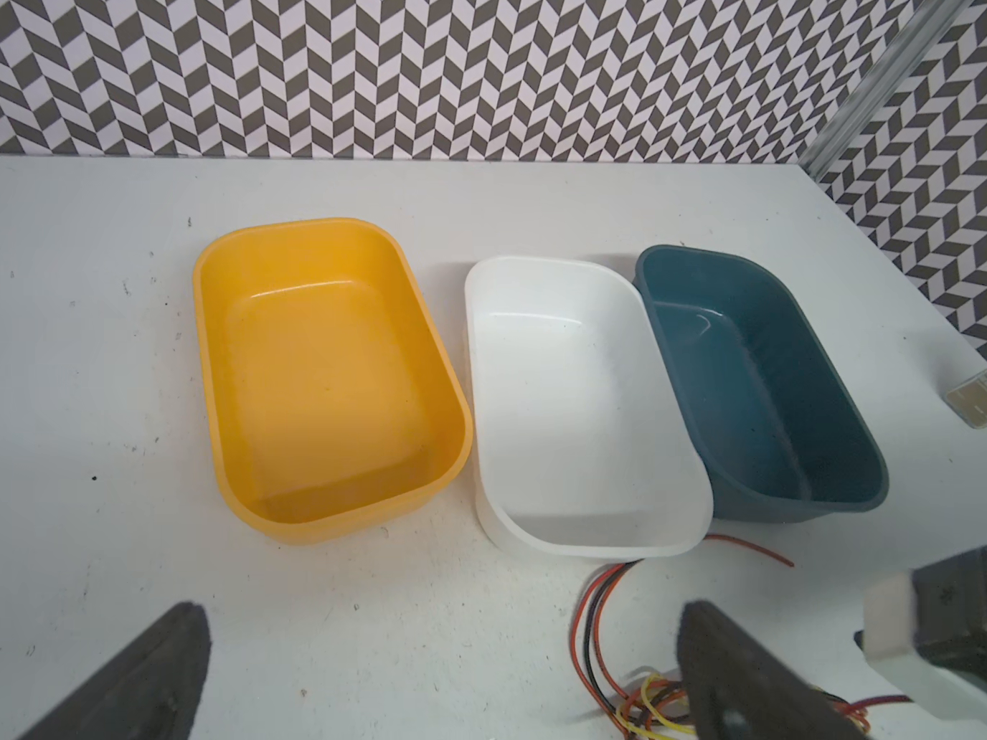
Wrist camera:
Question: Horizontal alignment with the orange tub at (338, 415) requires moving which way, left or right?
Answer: left

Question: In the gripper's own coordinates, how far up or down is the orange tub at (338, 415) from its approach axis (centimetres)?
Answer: 13.3 down

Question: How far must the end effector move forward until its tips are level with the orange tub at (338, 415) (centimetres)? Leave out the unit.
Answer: 27.2

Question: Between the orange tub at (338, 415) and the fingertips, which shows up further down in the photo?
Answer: the fingertips

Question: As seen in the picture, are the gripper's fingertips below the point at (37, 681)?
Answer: no

